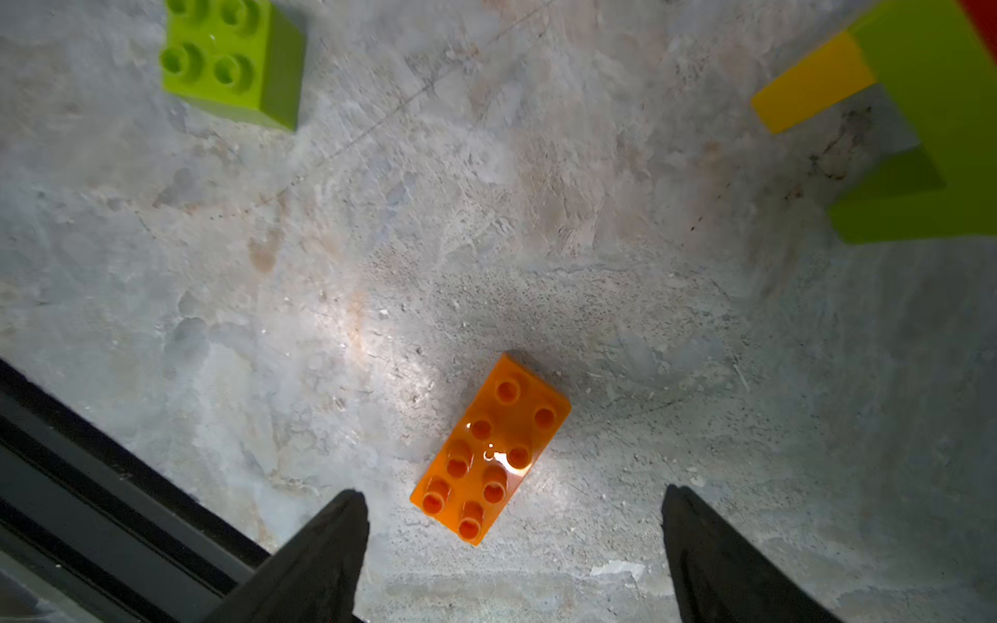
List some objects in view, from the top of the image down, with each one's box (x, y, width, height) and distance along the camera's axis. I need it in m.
- green toy brick: [160, 0, 145, 131], 0.108 m
- orange toy brick: [410, 354, 161, 193], 0.128 m

